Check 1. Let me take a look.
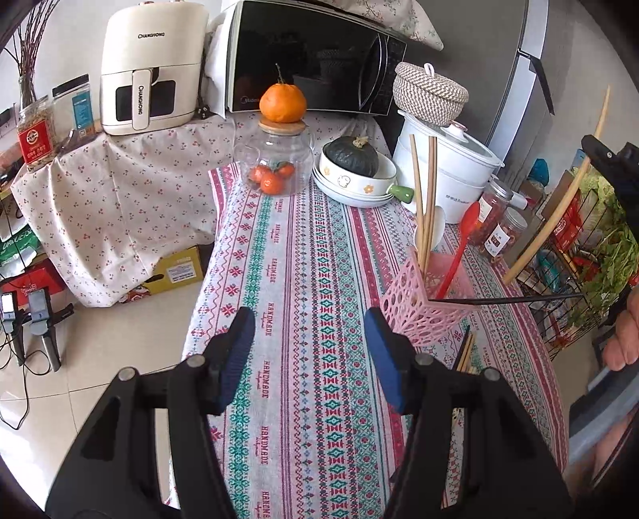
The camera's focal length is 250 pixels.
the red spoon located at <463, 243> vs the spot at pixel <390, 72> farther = spot at pixel <390, 72>
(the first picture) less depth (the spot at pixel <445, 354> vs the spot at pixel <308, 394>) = spot at pixel <308, 394>
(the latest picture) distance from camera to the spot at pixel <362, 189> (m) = 0.40
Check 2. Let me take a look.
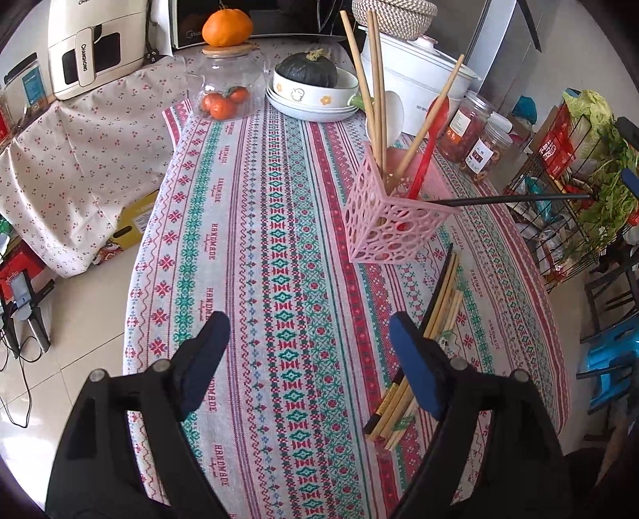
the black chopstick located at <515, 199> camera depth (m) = 0.13
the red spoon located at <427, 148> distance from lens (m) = 0.20
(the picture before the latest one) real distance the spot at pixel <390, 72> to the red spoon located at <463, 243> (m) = 0.51
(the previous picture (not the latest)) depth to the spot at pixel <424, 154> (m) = 0.39
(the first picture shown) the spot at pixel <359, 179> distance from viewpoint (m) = 0.39
